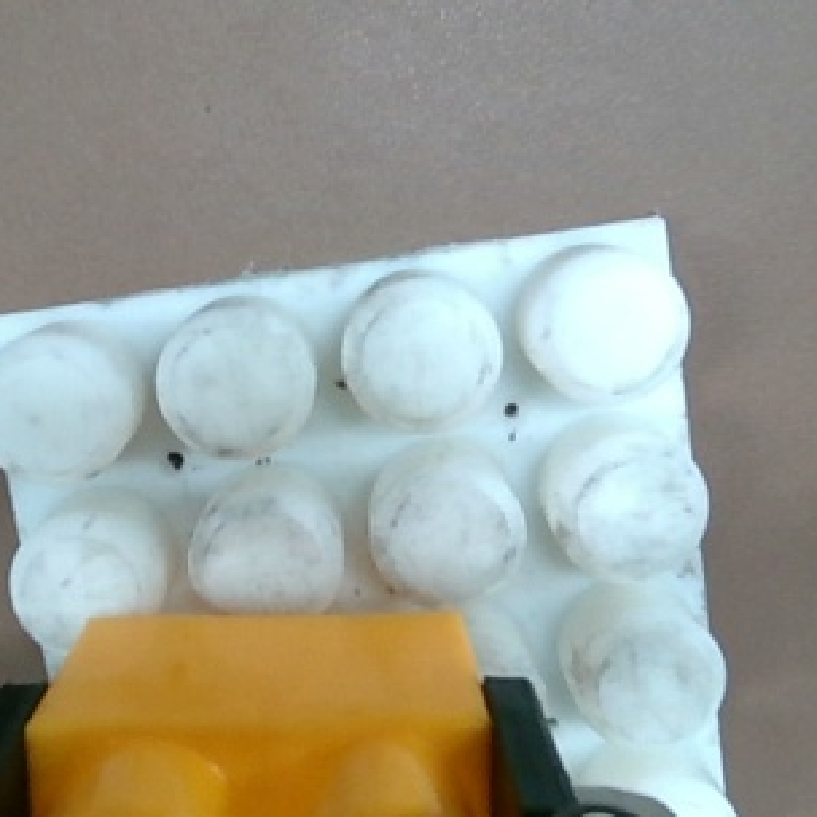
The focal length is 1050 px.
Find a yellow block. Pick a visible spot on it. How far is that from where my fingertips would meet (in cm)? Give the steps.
Where the fingertips would meet: pixel (268, 725), depth ~ 16.4 cm
Yellow block: pixel (245, 775), depth ~ 13.7 cm
Ahead = object depth - fingertip depth = 13.7 - 16.4 = -2.7 cm
Right of the fingertips ~ -0.1 cm
Down from the fingertips ~ -0.4 cm
Distance = sqrt(ahead**2 + right**2 + down**2) = sqrt((-2.7)**2 + (-0.1)**2 + (-0.4)**2) = 2.7 cm
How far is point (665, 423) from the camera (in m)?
0.186
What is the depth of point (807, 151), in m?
0.190
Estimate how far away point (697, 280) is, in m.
0.194
